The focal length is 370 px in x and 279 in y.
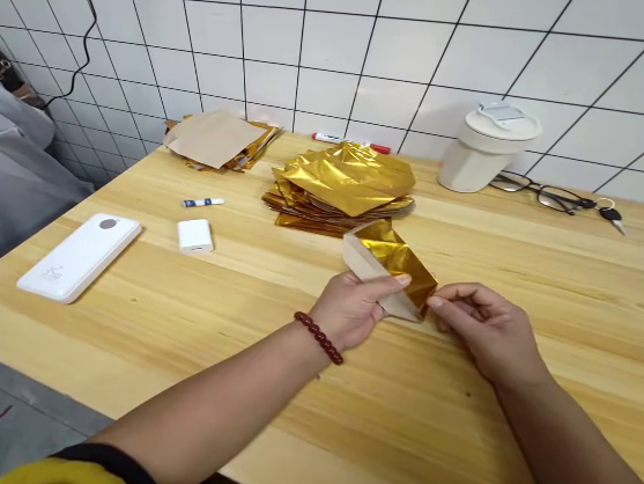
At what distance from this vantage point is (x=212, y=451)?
11.25 inches

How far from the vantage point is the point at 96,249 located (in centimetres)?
40.2

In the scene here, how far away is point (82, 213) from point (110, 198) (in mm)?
49

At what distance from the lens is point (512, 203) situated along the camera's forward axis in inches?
23.69

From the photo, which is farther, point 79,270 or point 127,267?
point 127,267

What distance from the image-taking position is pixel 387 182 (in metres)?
0.545

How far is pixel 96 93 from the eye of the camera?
717mm

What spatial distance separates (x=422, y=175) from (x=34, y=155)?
61.3 cm

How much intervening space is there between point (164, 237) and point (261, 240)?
12.9 cm

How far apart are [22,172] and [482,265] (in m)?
0.646

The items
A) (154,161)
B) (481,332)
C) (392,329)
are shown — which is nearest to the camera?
(481,332)

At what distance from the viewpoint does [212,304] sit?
1.348 feet

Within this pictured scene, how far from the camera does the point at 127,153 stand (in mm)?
911

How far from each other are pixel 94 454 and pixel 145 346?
128 mm

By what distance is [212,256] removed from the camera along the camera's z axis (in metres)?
0.451

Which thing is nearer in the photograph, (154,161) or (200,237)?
(200,237)

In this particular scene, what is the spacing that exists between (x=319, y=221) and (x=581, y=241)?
1.173ft

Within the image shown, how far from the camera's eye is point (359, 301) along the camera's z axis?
0.362 metres

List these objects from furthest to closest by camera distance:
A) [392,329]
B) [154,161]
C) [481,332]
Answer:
[154,161], [392,329], [481,332]

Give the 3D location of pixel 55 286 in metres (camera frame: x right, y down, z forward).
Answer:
(-0.291, 0.065, 0.367)

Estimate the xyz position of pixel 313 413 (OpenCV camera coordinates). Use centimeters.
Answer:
(-1.2, 19.9, 35.5)

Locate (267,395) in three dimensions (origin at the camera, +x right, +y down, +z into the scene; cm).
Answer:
(-4.8, 16.6, 32.2)
